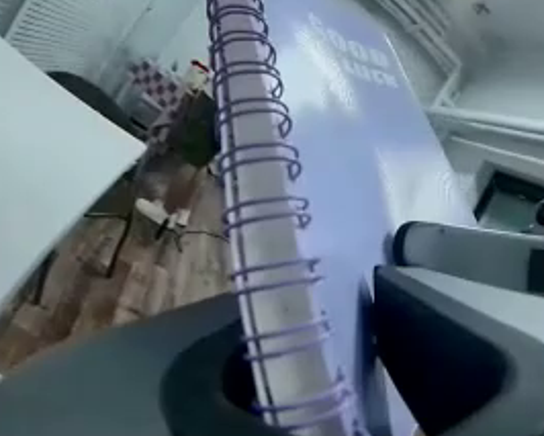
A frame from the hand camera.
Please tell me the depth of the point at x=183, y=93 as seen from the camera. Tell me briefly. Estimated at 1.97 m.
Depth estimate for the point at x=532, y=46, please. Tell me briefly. Maybe 2.22 m.
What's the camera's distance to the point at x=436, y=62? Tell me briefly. Maybe 3.23 m.
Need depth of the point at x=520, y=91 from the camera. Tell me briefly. About 2.34 m.
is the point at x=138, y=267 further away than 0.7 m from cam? yes
